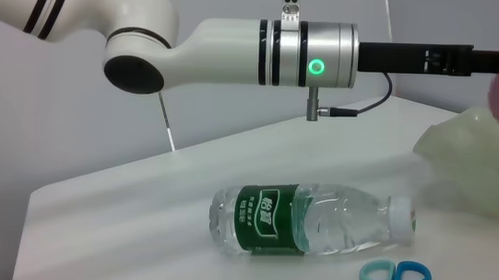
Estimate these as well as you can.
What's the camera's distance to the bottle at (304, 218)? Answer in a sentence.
That's 47.3cm.
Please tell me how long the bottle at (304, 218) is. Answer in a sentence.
It measures roughly 18.4cm.
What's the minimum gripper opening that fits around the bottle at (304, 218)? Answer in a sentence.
It's about 6.1cm across.
